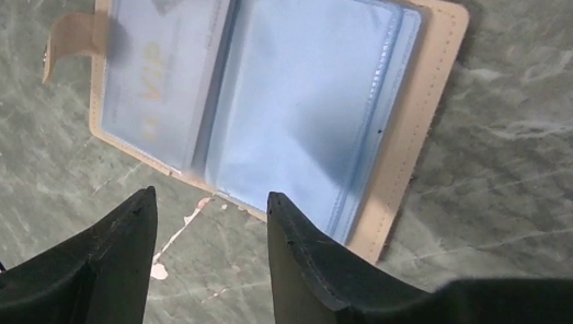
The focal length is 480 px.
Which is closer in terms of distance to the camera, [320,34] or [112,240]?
[112,240]

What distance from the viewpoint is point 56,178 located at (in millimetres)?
273

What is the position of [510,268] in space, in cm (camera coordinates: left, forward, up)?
(-7.7, 17.8, -3.7)

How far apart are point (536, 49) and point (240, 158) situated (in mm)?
111

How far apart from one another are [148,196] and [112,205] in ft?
0.442

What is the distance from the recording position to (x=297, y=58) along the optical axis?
0.177m

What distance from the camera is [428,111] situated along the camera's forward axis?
0.556ft

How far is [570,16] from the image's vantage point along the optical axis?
0.488 feet

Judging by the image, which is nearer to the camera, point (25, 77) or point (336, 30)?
point (336, 30)

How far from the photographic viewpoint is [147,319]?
0.272 meters

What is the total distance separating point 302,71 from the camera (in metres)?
0.177

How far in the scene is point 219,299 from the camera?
24.2 centimetres

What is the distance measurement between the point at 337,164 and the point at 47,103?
0.177m

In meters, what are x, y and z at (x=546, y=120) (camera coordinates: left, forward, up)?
(-0.081, 0.159, 0.013)

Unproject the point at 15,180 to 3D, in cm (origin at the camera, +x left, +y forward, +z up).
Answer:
(17.7, 29.1, -1.2)

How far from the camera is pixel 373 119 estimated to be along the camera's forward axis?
17.1 centimetres

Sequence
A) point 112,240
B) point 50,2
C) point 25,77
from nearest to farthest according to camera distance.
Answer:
point 112,240 → point 50,2 → point 25,77

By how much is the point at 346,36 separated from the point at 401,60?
0.066 ft

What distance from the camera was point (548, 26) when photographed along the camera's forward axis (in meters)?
0.152

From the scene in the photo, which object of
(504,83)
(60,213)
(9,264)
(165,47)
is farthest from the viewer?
(9,264)

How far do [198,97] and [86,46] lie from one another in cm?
7.4

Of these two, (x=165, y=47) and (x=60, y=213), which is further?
(x=60, y=213)

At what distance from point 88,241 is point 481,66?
13.2cm
